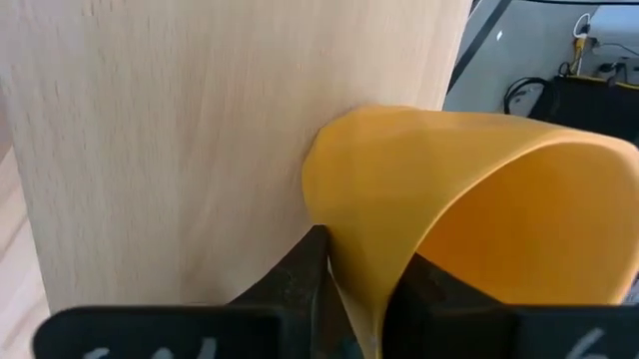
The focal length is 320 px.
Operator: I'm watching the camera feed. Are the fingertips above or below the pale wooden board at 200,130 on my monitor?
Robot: below
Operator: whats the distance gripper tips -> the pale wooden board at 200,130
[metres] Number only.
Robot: 0.072
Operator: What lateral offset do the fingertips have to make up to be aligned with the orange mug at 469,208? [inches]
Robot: right 2.2
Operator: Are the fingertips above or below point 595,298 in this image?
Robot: above
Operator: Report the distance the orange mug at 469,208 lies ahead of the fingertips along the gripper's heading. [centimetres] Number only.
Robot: 3.1
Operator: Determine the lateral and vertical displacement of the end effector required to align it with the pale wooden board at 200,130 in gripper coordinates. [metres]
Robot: left 0.057; up 0.030
